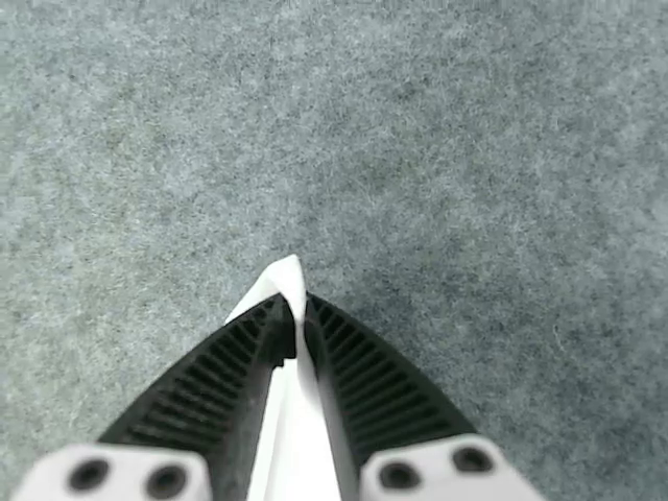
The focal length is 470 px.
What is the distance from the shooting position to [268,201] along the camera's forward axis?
16.7 centimetres

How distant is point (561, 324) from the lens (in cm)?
14.7

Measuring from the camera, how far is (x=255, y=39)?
0.563 ft

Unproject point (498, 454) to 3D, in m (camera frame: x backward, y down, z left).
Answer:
(-0.077, 0.034, -0.028)

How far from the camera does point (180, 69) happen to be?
176mm

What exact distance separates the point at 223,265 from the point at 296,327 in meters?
0.048

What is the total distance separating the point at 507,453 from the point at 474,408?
0.64 inches

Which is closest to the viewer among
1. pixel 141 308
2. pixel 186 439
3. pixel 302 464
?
pixel 186 439

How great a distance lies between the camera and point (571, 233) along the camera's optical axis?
0.488 feet

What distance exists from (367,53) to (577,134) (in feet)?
0.240

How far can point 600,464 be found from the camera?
5.64 inches

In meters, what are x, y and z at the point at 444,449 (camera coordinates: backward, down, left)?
(-0.077, 0.033, -0.019)

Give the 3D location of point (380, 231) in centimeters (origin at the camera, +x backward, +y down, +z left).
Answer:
(-15.9, -0.4, -1.8)

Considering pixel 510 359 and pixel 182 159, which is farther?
pixel 182 159

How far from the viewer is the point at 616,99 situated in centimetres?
14.9

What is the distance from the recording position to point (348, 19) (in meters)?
0.166

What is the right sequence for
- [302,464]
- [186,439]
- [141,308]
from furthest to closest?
[141,308], [302,464], [186,439]

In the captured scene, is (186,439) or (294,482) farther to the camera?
(294,482)

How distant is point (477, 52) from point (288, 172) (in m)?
0.074

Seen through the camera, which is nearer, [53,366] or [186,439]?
[186,439]

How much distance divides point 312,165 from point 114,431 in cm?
10.7

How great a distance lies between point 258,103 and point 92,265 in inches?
3.38

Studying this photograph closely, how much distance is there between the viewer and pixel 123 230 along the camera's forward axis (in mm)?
176
